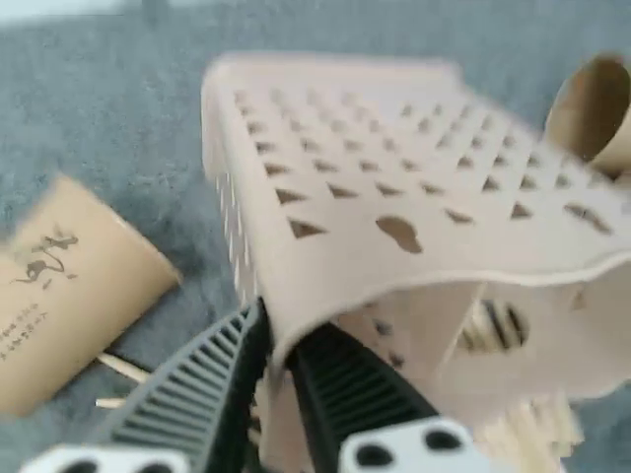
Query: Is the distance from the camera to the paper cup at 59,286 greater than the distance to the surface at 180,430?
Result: Yes.
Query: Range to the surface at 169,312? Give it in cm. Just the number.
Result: 23.4
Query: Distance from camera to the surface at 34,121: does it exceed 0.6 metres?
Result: No.
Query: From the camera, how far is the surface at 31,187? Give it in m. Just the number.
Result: 0.272
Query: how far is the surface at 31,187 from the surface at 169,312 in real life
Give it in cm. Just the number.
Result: 12.5
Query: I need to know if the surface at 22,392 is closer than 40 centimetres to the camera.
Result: Yes.
